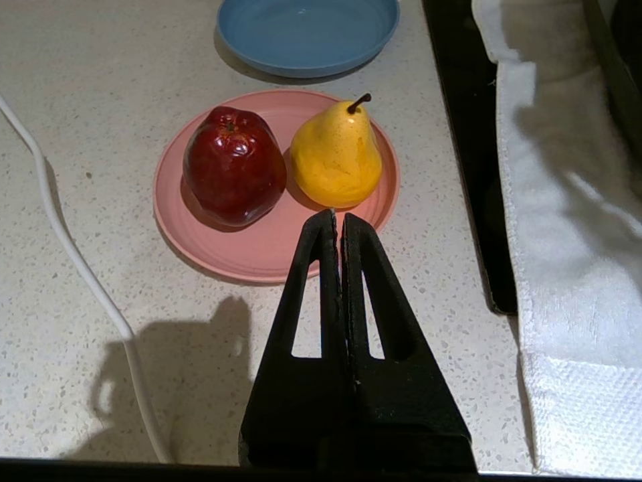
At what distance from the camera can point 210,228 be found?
33.2 cm

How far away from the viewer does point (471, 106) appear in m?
0.420

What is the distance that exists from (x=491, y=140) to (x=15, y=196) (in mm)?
419

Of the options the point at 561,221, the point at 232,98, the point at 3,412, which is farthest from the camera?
the point at 232,98

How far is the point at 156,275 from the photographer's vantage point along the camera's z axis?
0.318 meters

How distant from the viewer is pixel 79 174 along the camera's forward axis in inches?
14.50

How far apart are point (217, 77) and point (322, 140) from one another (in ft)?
0.679

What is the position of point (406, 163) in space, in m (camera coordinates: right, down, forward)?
(0.074, -0.068, 0.387)

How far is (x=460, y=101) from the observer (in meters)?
0.425

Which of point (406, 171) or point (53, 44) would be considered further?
point (53, 44)

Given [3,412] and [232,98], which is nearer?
[3,412]

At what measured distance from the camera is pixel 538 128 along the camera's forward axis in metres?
0.395

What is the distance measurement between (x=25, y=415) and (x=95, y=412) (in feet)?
0.154

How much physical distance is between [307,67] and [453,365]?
11.72 inches

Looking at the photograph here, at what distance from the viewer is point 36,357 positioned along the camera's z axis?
282 millimetres

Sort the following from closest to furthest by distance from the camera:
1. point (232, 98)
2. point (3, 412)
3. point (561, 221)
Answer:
point (3, 412), point (561, 221), point (232, 98)

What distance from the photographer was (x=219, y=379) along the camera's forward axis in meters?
0.279

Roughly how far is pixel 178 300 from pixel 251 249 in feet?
0.214

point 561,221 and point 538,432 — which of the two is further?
point 561,221

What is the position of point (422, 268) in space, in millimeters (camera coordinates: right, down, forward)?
(74, 20, 329)

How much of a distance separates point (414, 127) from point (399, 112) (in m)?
0.023

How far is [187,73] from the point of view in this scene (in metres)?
0.446

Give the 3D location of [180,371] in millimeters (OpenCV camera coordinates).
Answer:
(-93, 87, 280)
